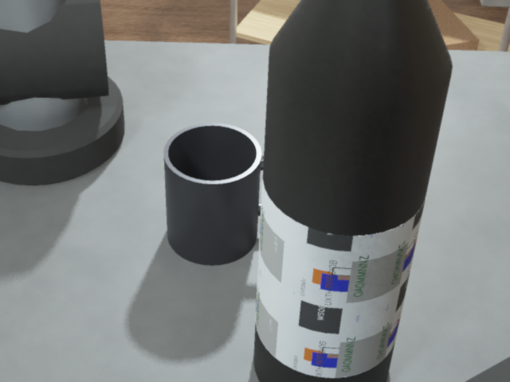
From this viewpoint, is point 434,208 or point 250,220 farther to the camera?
point 434,208

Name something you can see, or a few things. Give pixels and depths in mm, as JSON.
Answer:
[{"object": "mug", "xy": [212, 206], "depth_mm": 606}]

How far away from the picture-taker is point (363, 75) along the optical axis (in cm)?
39.4

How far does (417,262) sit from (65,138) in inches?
11.20

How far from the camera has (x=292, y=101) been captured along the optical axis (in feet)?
1.353

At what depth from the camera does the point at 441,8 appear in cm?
172.5

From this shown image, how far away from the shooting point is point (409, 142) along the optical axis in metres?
0.417

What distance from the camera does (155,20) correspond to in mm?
2399

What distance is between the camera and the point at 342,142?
41.0 centimetres

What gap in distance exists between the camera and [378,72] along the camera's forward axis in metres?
0.393

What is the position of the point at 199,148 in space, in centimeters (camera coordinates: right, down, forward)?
(-4.0, -3.1, 65.3)

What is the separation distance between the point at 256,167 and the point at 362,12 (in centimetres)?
23.3

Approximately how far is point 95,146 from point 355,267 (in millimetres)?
308

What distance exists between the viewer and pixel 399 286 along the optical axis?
495mm

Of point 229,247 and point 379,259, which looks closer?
point 379,259

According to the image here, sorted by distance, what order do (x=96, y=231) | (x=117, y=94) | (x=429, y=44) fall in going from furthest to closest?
(x=117, y=94) > (x=96, y=231) > (x=429, y=44)

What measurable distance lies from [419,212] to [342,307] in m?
0.066

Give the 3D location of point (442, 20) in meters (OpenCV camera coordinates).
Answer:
(0.354, -0.323, 1.691)
